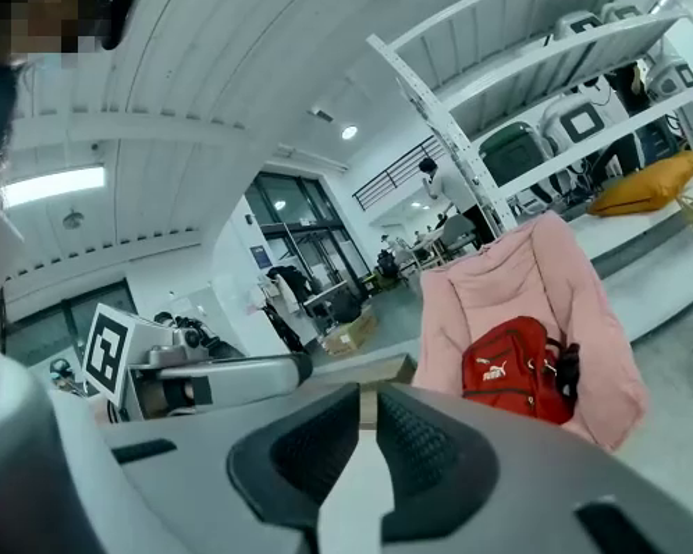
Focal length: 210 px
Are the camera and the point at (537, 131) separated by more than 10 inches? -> yes
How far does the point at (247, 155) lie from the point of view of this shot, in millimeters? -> about 2017 millimeters
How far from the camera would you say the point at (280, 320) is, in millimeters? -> about 3119 millimeters
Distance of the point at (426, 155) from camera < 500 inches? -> yes
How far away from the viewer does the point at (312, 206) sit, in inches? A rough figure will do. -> about 226 inches
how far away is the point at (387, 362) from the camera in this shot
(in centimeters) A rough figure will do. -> about 185 centimeters
